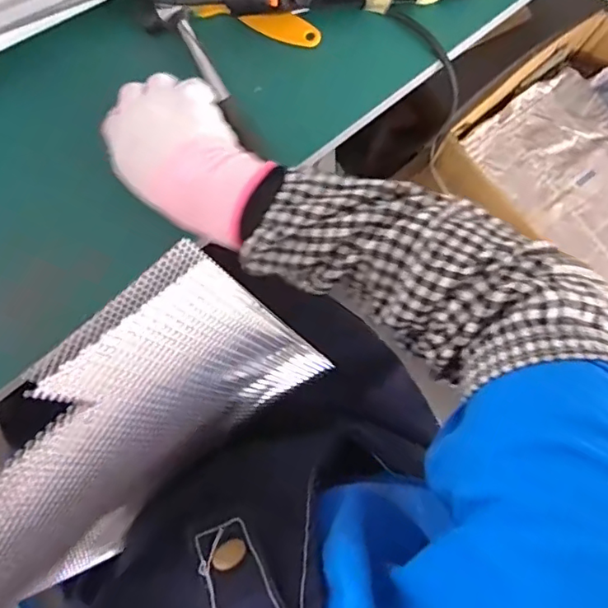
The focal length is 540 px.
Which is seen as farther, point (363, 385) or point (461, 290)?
point (363, 385)

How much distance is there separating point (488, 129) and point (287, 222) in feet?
1.26

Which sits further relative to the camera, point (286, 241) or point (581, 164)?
point (581, 164)

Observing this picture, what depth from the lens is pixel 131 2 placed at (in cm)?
46.8

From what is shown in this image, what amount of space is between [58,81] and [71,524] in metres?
0.37

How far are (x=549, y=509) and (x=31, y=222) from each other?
1.814ft

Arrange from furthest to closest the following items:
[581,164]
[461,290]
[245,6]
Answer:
[581,164], [245,6], [461,290]

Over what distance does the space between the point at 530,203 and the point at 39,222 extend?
544mm

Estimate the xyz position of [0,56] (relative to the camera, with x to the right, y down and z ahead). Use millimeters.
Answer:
(-267, -219, 473)

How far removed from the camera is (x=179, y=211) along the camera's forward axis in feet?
1.24

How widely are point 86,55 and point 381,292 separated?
1.193ft

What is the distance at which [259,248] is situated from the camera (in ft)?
1.16

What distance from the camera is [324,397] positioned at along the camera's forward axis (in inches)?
20.85

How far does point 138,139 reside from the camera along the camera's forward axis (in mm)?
397

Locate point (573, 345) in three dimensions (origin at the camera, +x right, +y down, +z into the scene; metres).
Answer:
(0.135, 0.020, 0.268)

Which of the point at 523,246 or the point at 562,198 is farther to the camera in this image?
the point at 562,198

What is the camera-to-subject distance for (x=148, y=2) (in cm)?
46.8

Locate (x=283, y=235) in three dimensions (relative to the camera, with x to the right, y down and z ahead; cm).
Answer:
(-1.2, -4.5, 34.3)

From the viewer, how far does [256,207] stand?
0.35 metres

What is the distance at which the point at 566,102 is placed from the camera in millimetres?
607

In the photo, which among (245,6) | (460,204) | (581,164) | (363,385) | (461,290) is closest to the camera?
(461,290)

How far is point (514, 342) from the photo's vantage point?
0.28 m

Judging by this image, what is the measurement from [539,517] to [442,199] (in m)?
0.20
